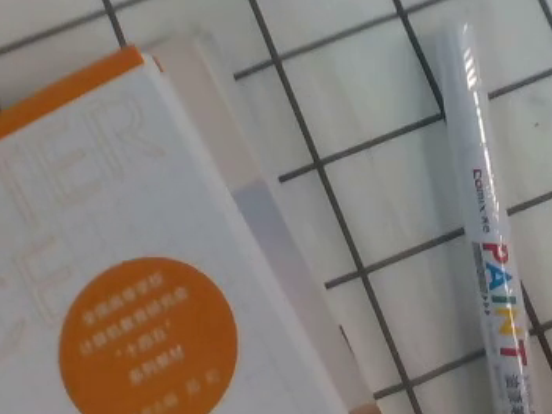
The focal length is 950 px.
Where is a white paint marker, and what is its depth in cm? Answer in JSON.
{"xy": [486, 248], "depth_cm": 30.5}
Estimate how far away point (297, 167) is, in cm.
32.4
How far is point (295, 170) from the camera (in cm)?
32.3
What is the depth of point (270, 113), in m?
0.327
